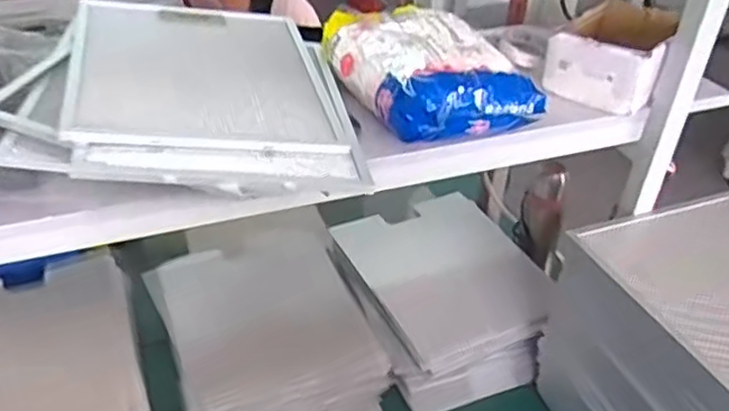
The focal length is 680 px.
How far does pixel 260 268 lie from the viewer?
1128mm

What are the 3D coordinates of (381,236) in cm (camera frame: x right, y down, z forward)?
(3.1, 5.9, 128.7)

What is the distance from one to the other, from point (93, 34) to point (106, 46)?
0.045 metres

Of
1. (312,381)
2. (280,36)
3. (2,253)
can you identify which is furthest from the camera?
(312,381)

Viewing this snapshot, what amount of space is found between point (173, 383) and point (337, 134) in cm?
55.1

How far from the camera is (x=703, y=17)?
769 millimetres

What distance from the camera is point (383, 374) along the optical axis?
3.338 ft

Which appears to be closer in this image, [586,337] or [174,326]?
[586,337]

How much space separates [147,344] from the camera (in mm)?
1067

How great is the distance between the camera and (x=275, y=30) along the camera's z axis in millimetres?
893

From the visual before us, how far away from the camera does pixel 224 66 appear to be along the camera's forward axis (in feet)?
2.509

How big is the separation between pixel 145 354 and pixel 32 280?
0.215 metres

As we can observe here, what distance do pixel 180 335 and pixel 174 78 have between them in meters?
0.444

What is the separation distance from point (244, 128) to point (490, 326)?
2.275 feet

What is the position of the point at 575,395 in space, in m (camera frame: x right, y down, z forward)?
(0.291, 0.263, 0.947)

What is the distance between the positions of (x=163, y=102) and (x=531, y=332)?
63.2cm

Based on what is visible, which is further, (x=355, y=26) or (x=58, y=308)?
(x=58, y=308)

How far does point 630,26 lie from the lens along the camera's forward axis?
2.890 feet

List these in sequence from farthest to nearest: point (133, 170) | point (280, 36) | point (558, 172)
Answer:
point (558, 172), point (280, 36), point (133, 170)

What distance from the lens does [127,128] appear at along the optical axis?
0.636m

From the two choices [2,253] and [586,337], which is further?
[586,337]

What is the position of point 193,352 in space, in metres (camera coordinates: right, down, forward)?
(-0.253, 0.217, 0.992)

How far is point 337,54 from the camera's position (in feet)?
2.764
